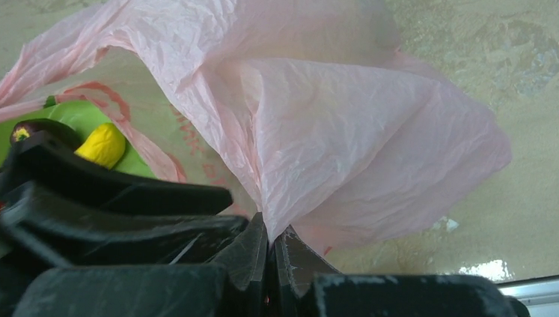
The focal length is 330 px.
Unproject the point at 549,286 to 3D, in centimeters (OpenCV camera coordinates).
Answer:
(24.1, 11.4, 28.6)

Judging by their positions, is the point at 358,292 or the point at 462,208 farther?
the point at 462,208

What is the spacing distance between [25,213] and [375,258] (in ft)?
1.003

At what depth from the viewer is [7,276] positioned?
125mm

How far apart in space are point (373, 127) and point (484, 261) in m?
0.255

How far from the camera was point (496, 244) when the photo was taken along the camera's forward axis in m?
0.304

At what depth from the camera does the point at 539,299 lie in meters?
0.288

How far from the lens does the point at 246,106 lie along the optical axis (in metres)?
0.141

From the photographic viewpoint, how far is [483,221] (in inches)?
12.17

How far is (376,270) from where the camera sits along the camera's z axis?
338mm

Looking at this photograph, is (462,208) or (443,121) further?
(462,208)

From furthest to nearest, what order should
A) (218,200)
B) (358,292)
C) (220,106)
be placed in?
1. (218,200)
2. (220,106)
3. (358,292)

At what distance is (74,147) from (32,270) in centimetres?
37.9

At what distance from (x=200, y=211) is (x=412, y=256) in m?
0.229

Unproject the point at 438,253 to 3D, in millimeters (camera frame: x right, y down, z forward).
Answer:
(157, 94, 320)

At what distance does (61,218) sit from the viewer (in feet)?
0.439

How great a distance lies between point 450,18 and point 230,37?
0.929ft

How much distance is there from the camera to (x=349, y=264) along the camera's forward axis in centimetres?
34.7

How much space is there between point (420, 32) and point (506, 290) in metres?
0.266

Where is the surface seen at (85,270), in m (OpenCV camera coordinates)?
(-0.020, 0.011, 0.032)

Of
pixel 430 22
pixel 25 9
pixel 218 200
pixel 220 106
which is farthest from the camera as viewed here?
pixel 25 9

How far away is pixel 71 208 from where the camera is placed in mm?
143

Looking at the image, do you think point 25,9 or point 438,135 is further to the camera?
point 25,9
